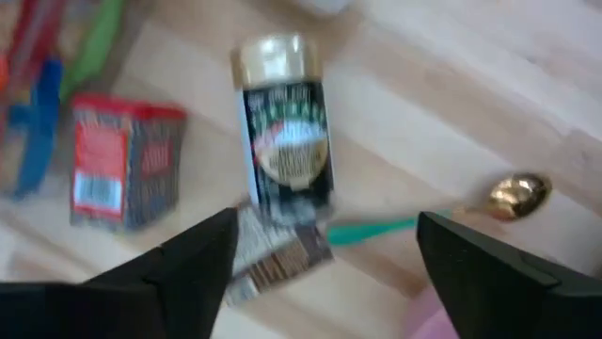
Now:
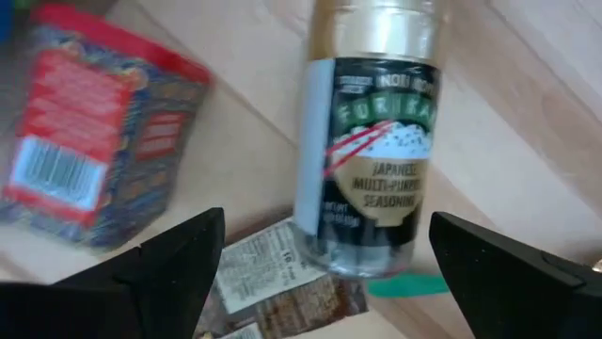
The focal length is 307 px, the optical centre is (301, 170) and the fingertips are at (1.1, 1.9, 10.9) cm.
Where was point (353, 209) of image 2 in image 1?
[274, 181]
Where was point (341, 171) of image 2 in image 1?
[262, 159]
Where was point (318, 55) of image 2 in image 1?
[236, 89]
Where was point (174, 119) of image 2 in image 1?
[163, 147]
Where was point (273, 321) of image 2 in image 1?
[262, 275]
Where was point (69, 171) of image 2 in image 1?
[103, 191]
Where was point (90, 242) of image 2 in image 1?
[122, 229]
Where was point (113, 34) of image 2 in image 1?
[111, 105]
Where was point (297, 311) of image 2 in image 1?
[279, 266]
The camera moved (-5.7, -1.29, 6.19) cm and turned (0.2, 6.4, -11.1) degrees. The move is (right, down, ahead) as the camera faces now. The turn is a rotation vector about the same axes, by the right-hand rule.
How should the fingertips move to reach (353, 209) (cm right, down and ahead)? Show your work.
Match in image 1: (274, 181)
Lens distortion: small
Corrected for the turn = (274, 181) rotated by (-0.2, -6.4, 11.1) degrees = (237, 173)
Disparity in x = 237 - 353 = -116 px
Pixels from centre = 237 - 301 = -64 px
Depth = (focal length · move right - pixels from centre · move ahead) / disparity = (307 · (-5.7) - (-64) · 6.19) / (-116) = (-1749.9 - (-396.16)) / (-116) = -1353.74 / (-116) = 11.7 cm
Right of the camera = (x - centre x) · depth / focal length = (353 - 301) · 11.7 / 307 = 2.0 cm
Down from the camera = (y - centre y) · depth / focal length = (209 - 170) · 11.7 / 307 = 1.5 cm
Offset = (right, down, depth) - fingertips = (2.0, 1.5, 11.7) - (1.1, 1.9, 10.9) = (0.9, -0.4, 0.8) cm
Is that point where the fingertips would close? maybe
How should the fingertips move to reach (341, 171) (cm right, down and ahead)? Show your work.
Match in image 1: (262, 159)
Lens distortion: small
Corrected for the turn = (262, 159) rotated by (-0.2, -6.4, 11.1) degrees = (230, 149)
Disparity in x = 230 - 341 = -111 px
Pixels from centre = 230 - 301 = -71 px
Depth = (focal length · move right - pixels from centre · move ahead) / disparity = (307 · (-5.7) - (-71) · 6.19) / (-111) = (-1749.9 - (-439.49)) / (-111) = -1310.41 / (-111) = 11.8 cm
Right of the camera = (x - centre x) · depth / focal length = (341 - 301) · 11.8 / 307 = 1.5 cm
Down from the camera = (y - centre y) · depth / focal length = (171 - 170) · 11.8 / 307 = 0.0 cm
Offset = (right, down, depth) - fingertips = (1.5, 0.0, 11.8) - (1.1, 1.9, 10.9) = (0.4, -1.9, 0.9) cm
Is that point where the fingertips would close? maybe
